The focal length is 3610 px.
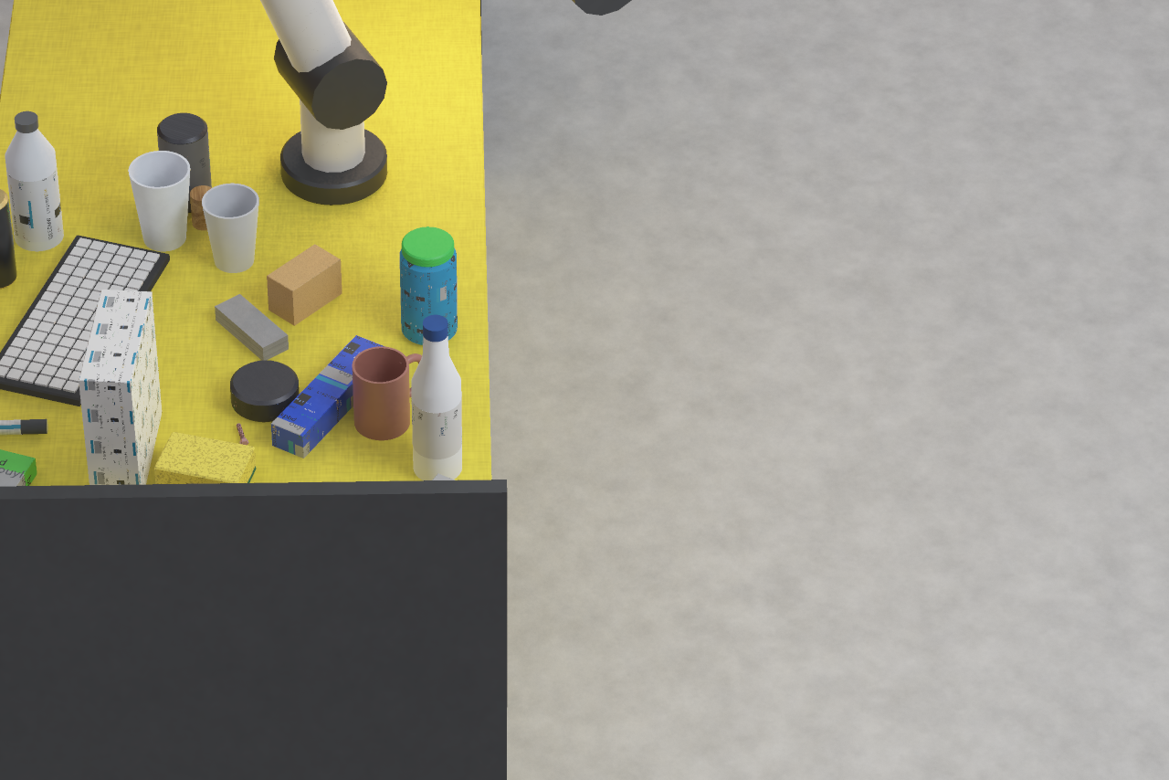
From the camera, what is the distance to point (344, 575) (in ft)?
12.71

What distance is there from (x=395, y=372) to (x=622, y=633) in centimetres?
102.1

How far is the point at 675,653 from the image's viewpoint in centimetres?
532.6

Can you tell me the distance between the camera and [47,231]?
15.407ft

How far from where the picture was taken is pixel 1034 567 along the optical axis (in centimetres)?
547.3

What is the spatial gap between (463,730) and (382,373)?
1.948ft

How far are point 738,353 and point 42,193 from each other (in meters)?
1.53

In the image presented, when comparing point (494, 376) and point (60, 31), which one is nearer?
point (60, 31)

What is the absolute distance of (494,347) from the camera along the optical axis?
5838 mm

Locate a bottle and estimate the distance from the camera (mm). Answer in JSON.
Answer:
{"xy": [33, 186], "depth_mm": 4642}

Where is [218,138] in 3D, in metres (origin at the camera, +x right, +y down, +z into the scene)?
(-0.496, -0.341, 4.899)

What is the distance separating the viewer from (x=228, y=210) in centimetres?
468.5

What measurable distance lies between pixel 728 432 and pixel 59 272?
54.82 inches

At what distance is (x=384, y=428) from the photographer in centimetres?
443.4

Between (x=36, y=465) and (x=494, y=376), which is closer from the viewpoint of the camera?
(x=36, y=465)

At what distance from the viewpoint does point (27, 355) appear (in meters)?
4.53

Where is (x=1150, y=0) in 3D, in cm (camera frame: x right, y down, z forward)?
(103.3, -71.1, 659.2)

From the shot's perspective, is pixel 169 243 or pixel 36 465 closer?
pixel 36 465
